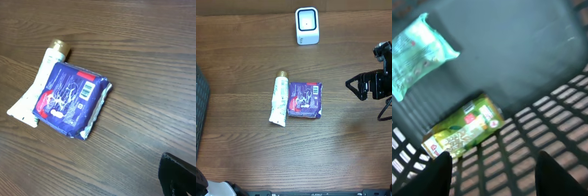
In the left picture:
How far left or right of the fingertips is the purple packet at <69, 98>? 0.007 m left
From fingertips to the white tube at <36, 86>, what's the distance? about 0.337 m
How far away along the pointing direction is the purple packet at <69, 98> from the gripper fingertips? about 0.235 m
